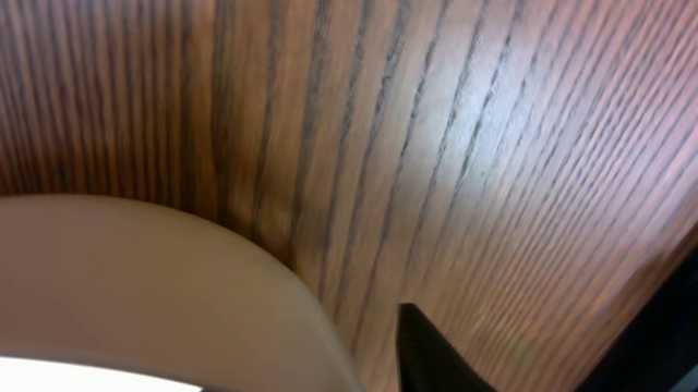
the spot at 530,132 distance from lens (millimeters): 108
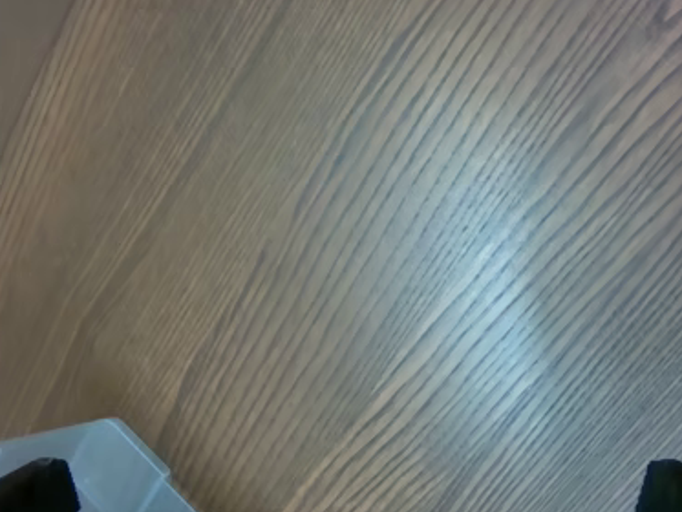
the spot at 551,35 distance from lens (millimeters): 336
